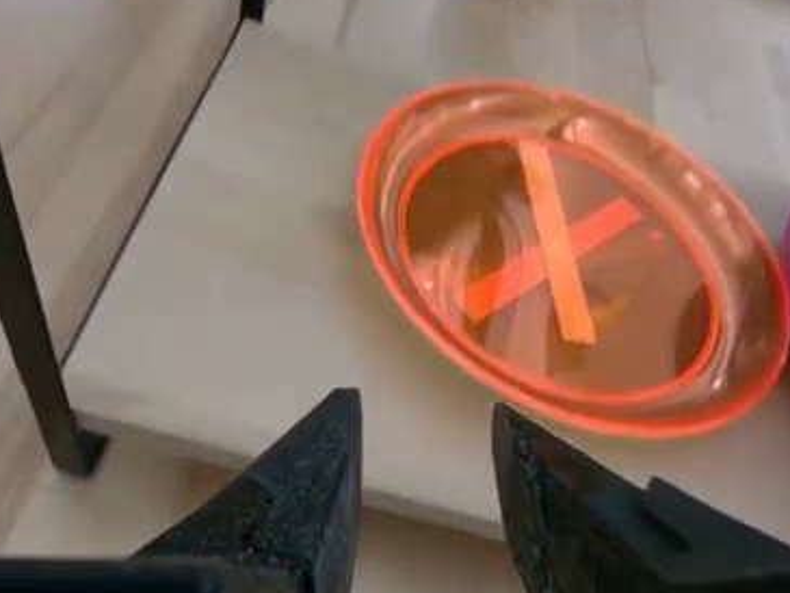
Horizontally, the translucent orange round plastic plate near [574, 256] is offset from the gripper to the right.
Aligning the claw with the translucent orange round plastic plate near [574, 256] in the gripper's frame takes 7.0 cm right and 2.1 cm down.
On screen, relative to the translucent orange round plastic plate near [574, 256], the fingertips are lower.
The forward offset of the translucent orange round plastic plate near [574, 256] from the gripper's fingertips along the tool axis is 14.6 cm.
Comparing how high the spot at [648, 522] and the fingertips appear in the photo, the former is lower.
